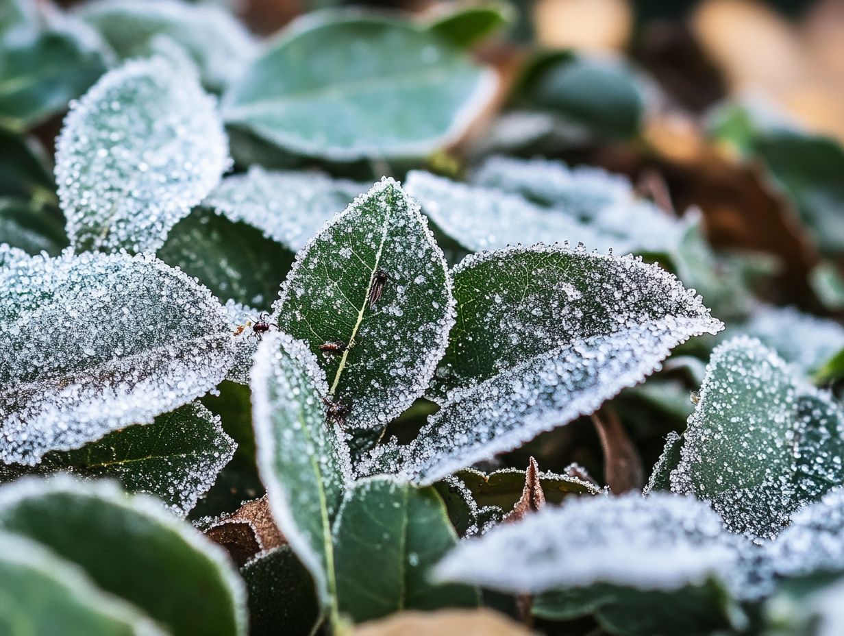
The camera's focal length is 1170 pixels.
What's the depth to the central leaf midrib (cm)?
13.4 centimeters
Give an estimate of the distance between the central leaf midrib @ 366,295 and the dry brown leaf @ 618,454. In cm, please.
4.1 centimeters
